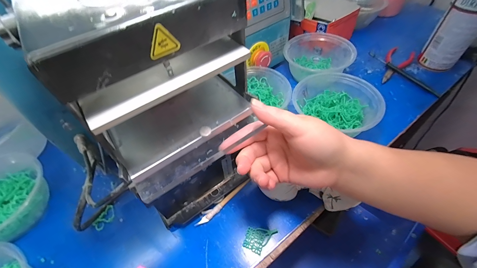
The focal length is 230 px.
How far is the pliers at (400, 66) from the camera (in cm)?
49.4
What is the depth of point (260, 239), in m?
0.295
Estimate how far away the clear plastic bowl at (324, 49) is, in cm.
47.7
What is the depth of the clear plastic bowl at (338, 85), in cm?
38.6
